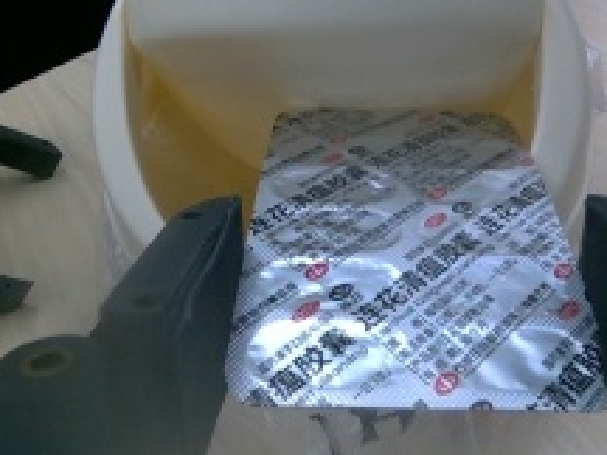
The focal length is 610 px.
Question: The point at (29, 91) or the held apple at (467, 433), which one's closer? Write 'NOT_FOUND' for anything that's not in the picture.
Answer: NOT_FOUND

Question: How far back from the lens is the foil blister pack at (417, 268)? In mm, please. Write 'NOT_FOUND' for anything that's not in the picture.
Answer: 93 millimeters

Question: Which object, the point at (125, 122) or the cream bin at (327, 9), has more distance to the camera? Write 'NOT_FOUND' for anything that's not in the picture.
Answer: the point at (125, 122)

Question: Estimate the distance between the camera and the point at (150, 445). In mm, please.
Answer: 73 millimeters

